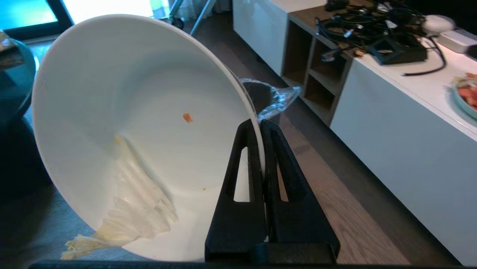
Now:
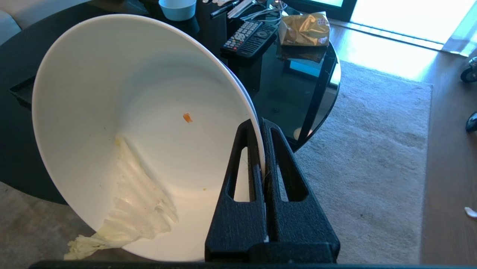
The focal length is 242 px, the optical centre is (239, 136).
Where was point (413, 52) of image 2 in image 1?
hidden
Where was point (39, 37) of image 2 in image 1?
out of view
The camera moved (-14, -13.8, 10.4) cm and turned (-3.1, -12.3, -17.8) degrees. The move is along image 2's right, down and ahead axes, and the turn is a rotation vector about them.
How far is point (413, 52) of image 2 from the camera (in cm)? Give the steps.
In image 1: hidden, so can't triangulate
Depth ≈ 143.3 cm
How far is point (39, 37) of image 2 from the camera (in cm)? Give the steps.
In image 1: out of view, so can't triangulate
Depth ≈ 69.8 cm
